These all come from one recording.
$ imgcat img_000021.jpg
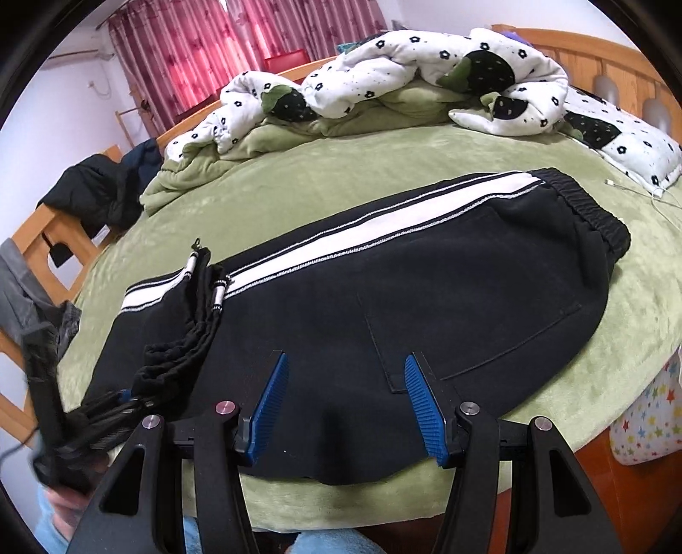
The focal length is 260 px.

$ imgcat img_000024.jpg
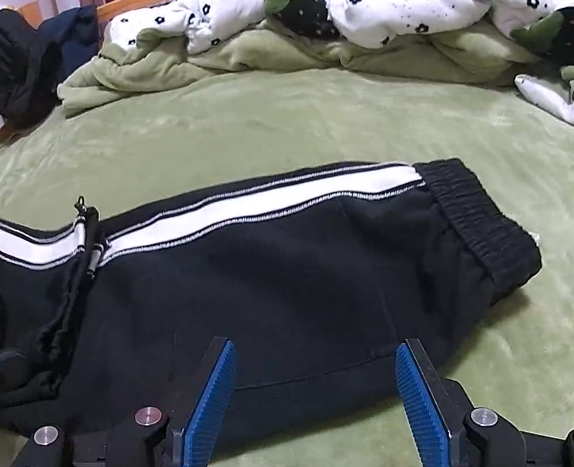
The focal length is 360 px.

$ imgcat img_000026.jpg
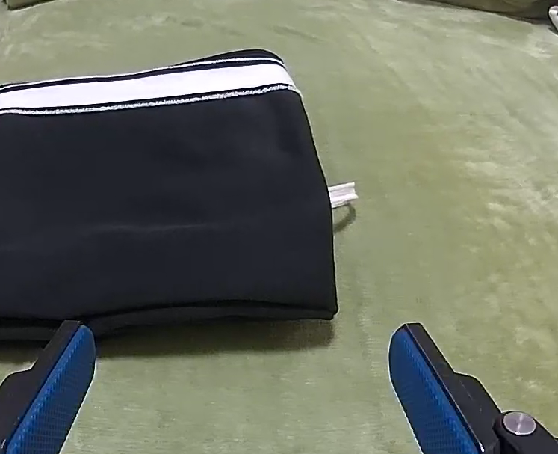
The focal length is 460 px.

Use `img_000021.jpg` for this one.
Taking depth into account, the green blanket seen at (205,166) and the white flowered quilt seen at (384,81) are 23.9in apart.
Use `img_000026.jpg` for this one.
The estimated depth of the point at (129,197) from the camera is 11.9in.
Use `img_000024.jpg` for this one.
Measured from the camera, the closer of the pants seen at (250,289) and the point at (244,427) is the point at (244,427).
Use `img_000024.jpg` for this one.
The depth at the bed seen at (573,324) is 8.7in.
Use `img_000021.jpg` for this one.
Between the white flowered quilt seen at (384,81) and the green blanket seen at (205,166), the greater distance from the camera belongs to the green blanket.
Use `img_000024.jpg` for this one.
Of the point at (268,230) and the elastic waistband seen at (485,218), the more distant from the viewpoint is the point at (268,230).
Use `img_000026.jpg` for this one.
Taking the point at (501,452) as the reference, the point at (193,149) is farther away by 10.0in.
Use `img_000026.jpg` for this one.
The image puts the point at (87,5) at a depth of 28.8in.
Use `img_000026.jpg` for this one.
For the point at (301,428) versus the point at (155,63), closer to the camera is the point at (301,428).
